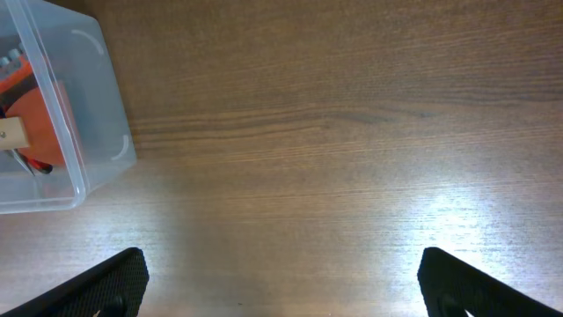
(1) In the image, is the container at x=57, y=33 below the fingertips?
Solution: Nope
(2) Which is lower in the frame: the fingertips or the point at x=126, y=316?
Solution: The point at x=126, y=316
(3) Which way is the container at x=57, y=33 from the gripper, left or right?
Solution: left
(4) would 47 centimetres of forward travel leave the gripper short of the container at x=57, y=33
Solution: Nope
